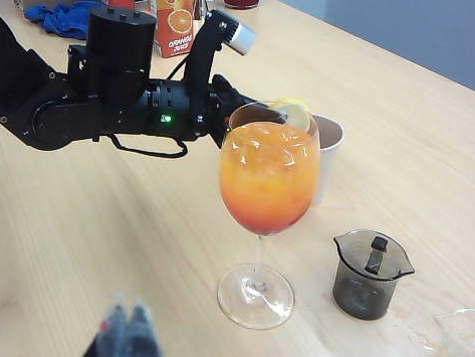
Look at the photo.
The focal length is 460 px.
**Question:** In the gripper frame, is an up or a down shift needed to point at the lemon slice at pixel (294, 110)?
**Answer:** down

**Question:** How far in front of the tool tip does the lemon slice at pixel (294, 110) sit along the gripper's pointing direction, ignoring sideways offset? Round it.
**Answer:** ~25 cm

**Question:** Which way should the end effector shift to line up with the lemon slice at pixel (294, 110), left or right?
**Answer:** right

